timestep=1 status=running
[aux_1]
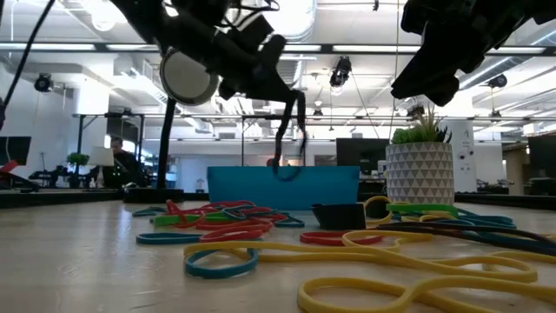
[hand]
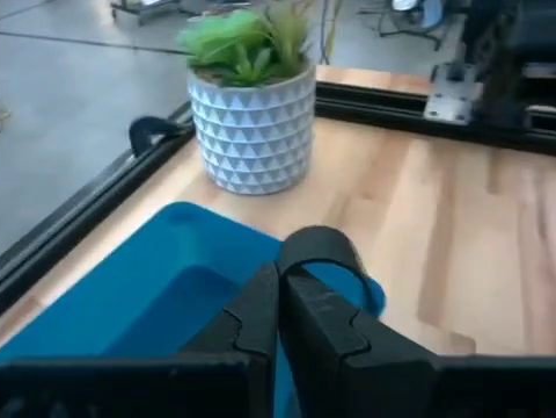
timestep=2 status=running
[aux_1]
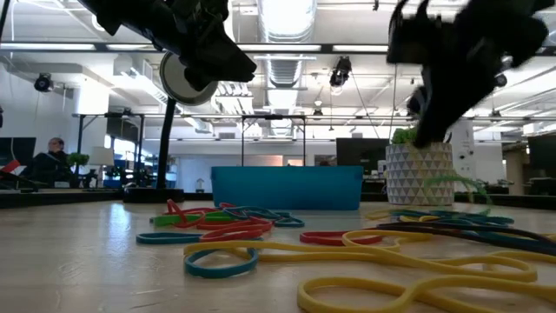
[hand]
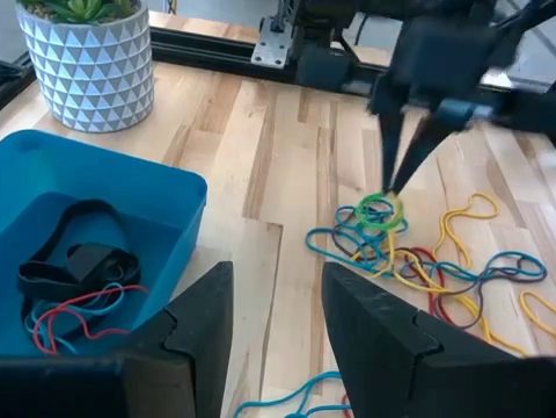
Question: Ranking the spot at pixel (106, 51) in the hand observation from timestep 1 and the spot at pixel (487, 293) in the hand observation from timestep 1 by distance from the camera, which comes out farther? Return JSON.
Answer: {"estimate": "spot at pixel (106, 51) in the hand observation from timestep 1"}

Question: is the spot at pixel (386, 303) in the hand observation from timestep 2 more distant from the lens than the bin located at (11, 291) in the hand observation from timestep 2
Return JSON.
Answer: {"estimate": false}

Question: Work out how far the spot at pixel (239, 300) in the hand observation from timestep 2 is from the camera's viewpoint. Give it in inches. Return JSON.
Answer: {"estimate_in": 12.3}

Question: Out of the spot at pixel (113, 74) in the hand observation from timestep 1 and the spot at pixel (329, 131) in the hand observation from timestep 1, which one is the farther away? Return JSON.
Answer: {"estimate": "spot at pixel (113, 74) in the hand observation from timestep 1"}

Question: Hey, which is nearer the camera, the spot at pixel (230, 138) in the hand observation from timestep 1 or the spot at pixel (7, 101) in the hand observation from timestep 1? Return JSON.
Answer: {"estimate": "spot at pixel (230, 138) in the hand observation from timestep 1"}

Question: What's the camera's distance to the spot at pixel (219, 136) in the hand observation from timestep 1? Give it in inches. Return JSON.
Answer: {"estimate_in": 14.6}

